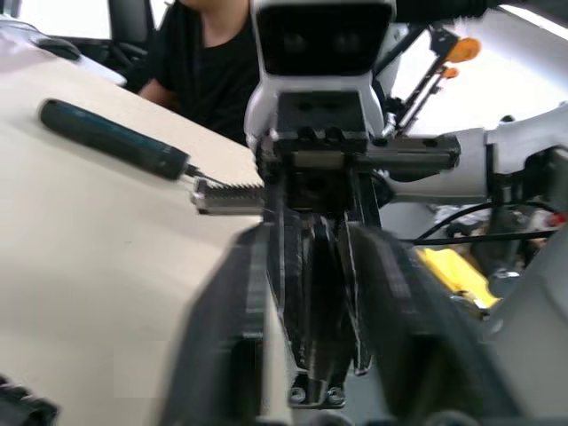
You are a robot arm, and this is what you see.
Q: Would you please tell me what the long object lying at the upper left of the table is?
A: It is a hand tool with a dark, rounded handle and a thin metal shaft.
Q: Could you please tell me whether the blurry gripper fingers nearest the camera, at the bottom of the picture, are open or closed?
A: They appear open.
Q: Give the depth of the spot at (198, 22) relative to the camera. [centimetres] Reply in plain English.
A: The camera is 87.8 cm from the spot at (198, 22).
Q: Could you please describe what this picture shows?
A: A black robot gripper and white robot arm parts are seen above a pale tabletop with a dark-handled tool on it, while a person in a black shirt is partly visible in the background.
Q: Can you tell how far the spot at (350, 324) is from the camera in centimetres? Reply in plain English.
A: Estimated at 10.0 cm.
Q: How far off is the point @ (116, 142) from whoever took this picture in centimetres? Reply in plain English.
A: About 42.7 cm.
